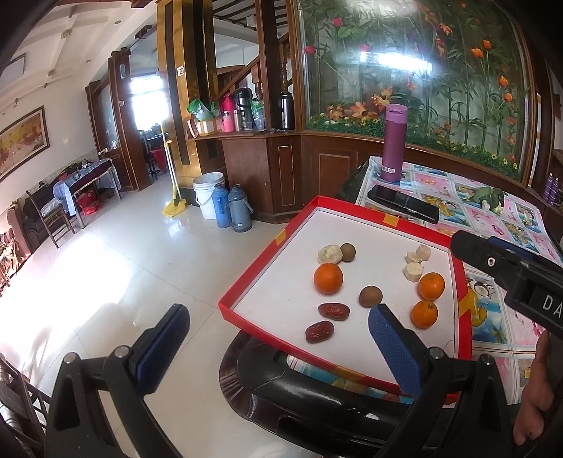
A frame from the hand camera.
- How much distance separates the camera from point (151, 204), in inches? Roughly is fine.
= 95
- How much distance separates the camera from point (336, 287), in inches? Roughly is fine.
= 9
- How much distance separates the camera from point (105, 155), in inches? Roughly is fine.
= 113
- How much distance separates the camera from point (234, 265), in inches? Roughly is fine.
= 57
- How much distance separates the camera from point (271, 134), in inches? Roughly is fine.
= 55
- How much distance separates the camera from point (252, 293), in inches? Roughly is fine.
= 10
